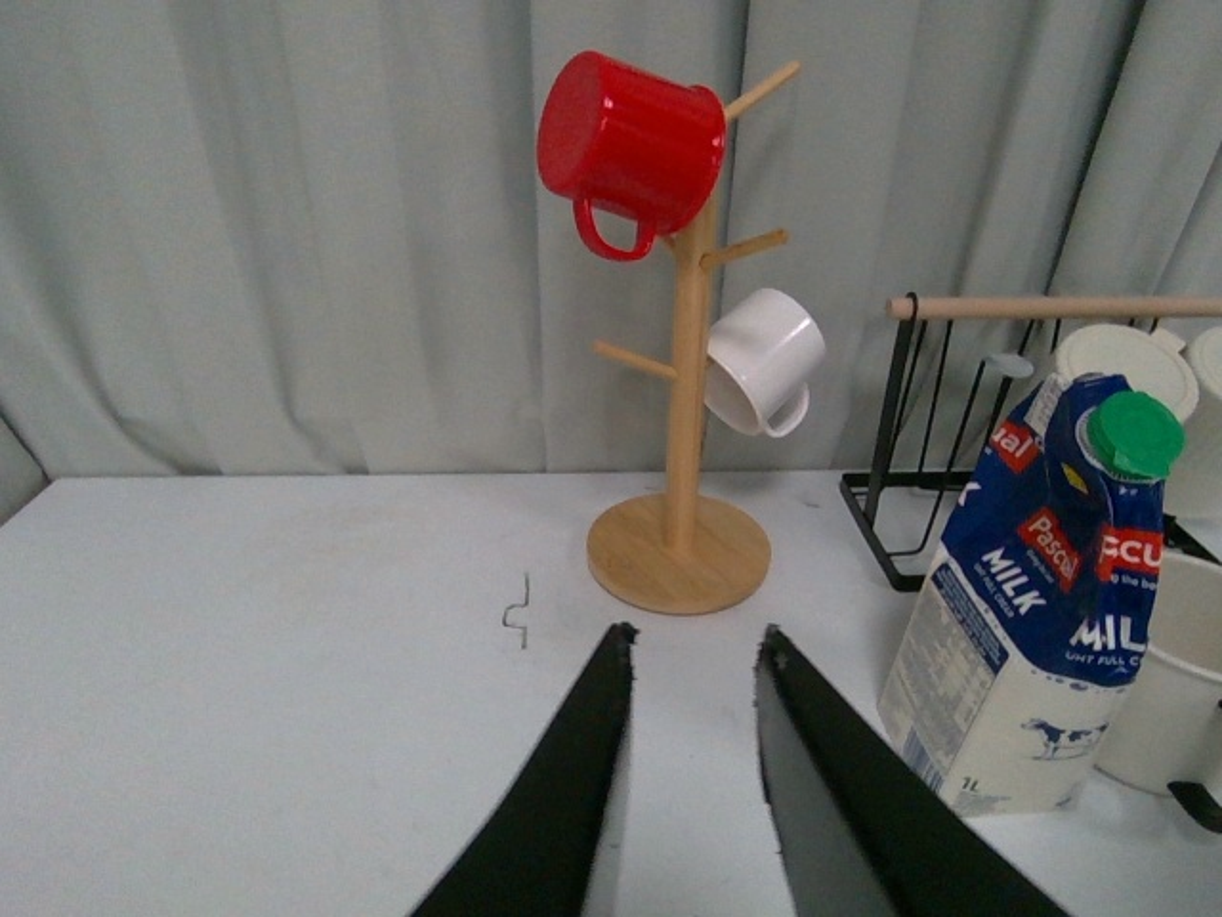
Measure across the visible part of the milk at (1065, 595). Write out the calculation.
Actual span ~ 9.4 cm
Edge pixels: (938, 547), (1149, 627)
Span in pixels = sqrt((1149 - 938)**2 + (627 - 547)**2) = 226 px
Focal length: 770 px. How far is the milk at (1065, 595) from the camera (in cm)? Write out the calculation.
Distance = focal length * actual span / span in pixels = 770 * 9.4 / 226 = 32.0 cm
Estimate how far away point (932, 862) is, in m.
0.06
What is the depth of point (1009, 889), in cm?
6.0
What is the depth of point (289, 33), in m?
0.42
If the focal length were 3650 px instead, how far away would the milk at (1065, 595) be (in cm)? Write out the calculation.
Distance = focal length * actual span / span in pixels = 3650 * 9.4 / 226 = 151.8 cm
